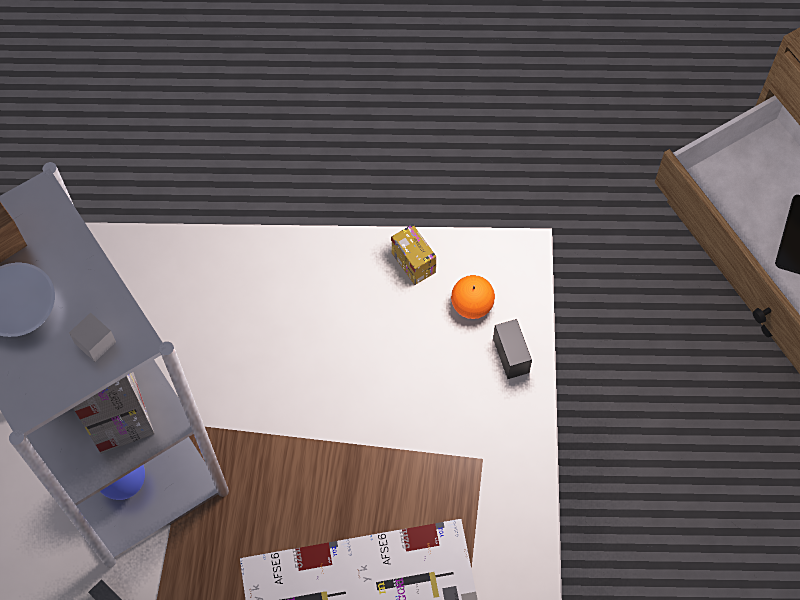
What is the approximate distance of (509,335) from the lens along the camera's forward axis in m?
2.05

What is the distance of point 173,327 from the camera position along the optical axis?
211.2 centimetres

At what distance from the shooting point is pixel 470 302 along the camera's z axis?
206.9 cm

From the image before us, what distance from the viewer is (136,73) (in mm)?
3375

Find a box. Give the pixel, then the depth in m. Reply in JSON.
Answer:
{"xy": [413, 254], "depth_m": 2.094}

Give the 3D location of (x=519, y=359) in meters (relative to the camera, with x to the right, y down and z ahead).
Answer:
(0.162, 0.081, 2.037)

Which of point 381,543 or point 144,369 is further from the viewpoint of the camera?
point 381,543

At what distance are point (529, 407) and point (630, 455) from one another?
39.50 inches

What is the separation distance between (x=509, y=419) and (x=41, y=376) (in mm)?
740

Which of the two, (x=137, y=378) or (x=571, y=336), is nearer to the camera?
(x=137, y=378)

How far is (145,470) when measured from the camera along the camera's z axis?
201.8 cm

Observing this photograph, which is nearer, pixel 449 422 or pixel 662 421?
pixel 449 422

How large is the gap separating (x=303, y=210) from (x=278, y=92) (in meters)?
0.30

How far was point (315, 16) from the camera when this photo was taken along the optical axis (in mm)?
3434

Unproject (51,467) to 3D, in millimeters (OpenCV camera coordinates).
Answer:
(-407, 196, 1756)

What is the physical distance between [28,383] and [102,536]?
508 millimetres

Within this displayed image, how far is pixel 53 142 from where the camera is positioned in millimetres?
3305

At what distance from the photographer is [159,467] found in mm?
2019
